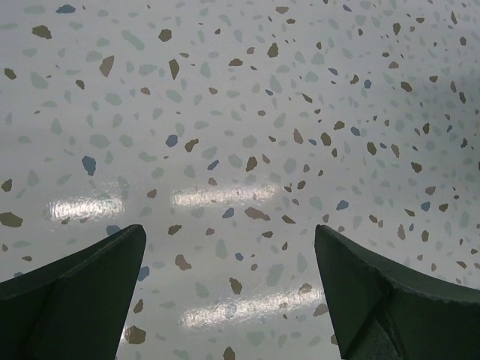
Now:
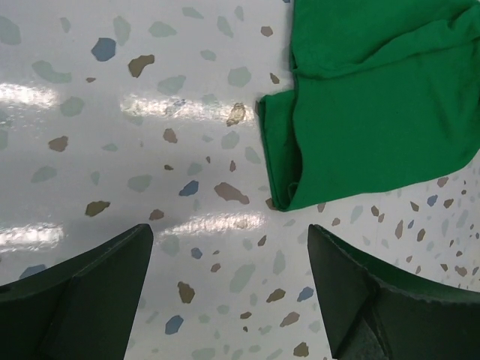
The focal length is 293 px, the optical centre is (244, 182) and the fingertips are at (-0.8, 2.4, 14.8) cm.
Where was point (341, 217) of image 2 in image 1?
[344, 225]
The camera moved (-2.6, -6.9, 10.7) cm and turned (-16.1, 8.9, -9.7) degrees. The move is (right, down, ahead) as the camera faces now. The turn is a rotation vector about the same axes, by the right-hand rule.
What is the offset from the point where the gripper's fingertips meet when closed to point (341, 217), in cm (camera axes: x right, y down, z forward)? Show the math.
Same point in image 1: (344, 225)
Lens distortion: small
Corrected for the turn = (344, 225) rotated by (16.1, -8.9, 9.7) degrees = (293, 154)
Parallax in y = 154 - 217 = -63 px
Pixels from centre = 154 - 182 = -28 px
Depth = (focal length * move down - pixels from centre * move ahead) / parallax = (293 * (-6.9) - (-28) * 10.7) / (-63) = (-2021.7 - (-299.6)) / (-63) = -1722.1 / (-63) = 27.3 cm
Right of the camera = (x - centre x) * depth / focal length = (341 - 244) * 27.3 / 293 = 9.0 cm
Down from the camera = (y - centre y) * depth / focal length = (217 - 182) * 27.3 / 293 = 3.3 cm
Offset = (right, down, depth) - fingertips = (9.0, 3.3, 27.3) - (-0.8, 2.4, 14.8) = (9.8, 0.9, 12.5) cm
If I closed now, would that point be between the fingertips? no
